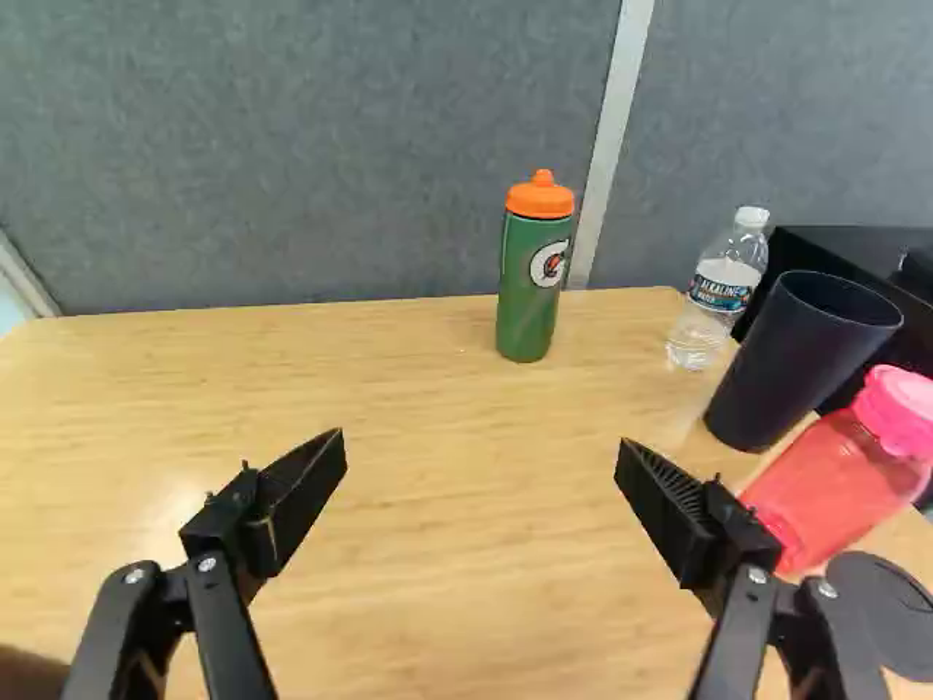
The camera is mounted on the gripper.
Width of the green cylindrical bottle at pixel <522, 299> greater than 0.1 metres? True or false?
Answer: false
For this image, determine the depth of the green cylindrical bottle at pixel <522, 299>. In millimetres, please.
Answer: about 404 millimetres
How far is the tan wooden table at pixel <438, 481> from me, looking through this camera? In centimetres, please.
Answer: about 33.0 centimetres
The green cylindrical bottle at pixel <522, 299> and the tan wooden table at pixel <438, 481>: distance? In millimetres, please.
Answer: about 219 millimetres
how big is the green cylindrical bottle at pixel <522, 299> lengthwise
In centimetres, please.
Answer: about 22.0 centimetres
